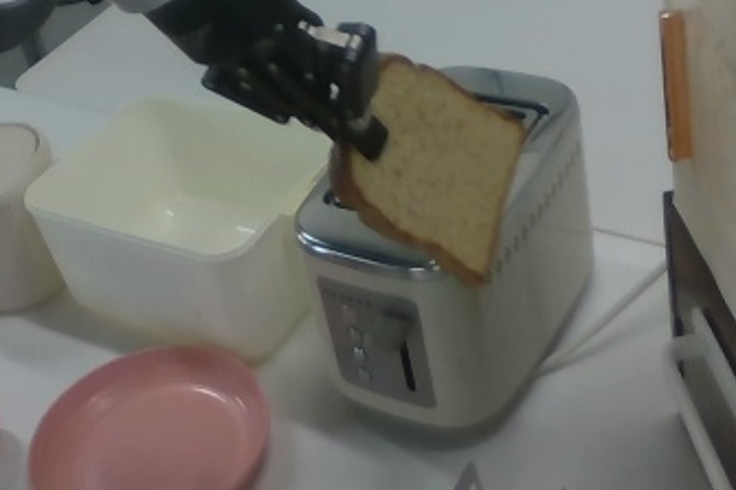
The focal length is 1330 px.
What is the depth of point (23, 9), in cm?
60.4
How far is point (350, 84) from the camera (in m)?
0.738
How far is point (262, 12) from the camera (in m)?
0.710
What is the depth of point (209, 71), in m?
0.802
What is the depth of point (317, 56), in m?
0.737
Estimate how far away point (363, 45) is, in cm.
72.2
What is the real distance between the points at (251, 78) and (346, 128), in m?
0.067
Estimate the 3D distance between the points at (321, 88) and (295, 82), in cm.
1.9
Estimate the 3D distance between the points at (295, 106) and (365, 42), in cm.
7.9
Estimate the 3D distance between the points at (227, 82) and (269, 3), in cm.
9.6
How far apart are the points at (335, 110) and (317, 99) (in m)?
0.017
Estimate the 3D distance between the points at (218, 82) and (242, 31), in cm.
9.4
